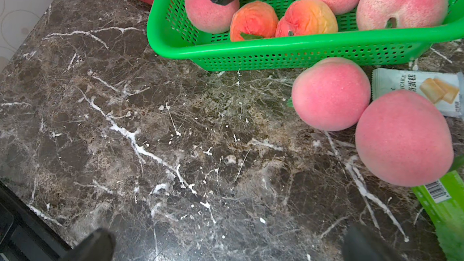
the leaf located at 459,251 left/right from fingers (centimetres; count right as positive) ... +18.2
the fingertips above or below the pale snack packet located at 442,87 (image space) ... below
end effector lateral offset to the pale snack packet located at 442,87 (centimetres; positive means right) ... +22.5
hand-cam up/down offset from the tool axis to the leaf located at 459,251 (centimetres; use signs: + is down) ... +10.0
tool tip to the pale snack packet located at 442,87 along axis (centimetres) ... 17.8
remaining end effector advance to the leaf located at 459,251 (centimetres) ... 6.2
